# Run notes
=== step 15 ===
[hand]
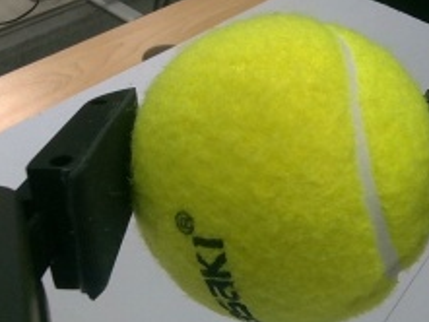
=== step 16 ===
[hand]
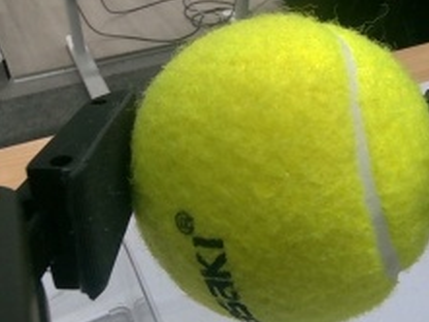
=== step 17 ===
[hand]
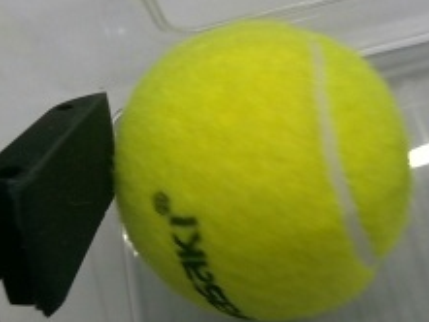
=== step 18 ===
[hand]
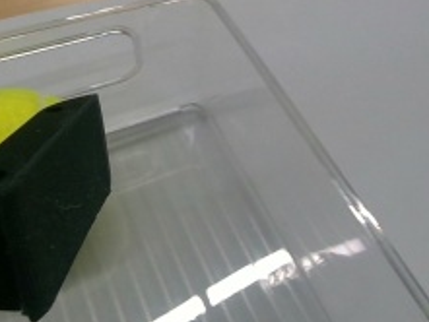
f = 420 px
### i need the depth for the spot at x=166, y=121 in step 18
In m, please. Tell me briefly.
0.242 metres or so.

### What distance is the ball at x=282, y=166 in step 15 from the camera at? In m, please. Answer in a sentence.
The camera is 0.073 metres from the ball at x=282, y=166 in step 15.

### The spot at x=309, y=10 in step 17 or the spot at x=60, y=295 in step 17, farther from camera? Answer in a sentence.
It's the spot at x=309, y=10 in step 17.

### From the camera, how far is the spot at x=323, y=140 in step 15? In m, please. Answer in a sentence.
I'd estimate 0.072 metres.

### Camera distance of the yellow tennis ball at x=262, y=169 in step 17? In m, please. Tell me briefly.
Approximately 0.083 metres.

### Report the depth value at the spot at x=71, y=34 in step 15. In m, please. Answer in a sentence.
I'd estimate 1.720 metres.

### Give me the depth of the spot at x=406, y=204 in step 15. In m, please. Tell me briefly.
0.076 metres, roughly.

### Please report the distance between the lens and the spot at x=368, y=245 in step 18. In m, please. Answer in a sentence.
That's 0.199 metres.

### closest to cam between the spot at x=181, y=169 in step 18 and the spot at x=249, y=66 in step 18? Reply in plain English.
The spot at x=181, y=169 in step 18, by the look of it.

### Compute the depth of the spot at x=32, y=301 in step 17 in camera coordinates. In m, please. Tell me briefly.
Close to 0.076 metres.

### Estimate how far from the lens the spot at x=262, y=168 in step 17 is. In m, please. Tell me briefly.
Somewhere near 0.083 metres.

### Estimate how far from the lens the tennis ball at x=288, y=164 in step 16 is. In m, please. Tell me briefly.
0.073 metres from the camera.

